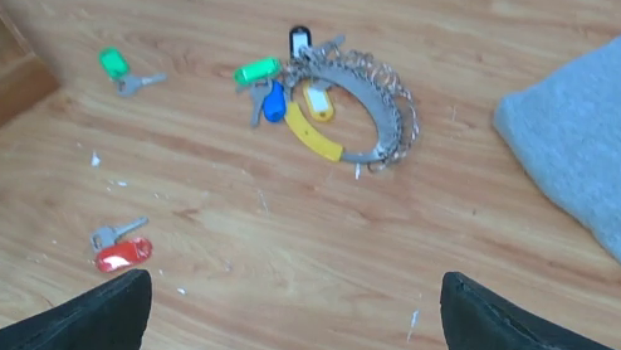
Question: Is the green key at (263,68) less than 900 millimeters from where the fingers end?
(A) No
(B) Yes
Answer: (B) Yes

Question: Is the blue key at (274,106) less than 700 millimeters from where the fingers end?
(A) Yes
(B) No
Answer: (A) Yes

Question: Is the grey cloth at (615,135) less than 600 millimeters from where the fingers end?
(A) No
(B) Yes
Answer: (B) Yes

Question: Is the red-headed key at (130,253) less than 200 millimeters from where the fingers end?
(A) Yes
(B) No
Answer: (B) No

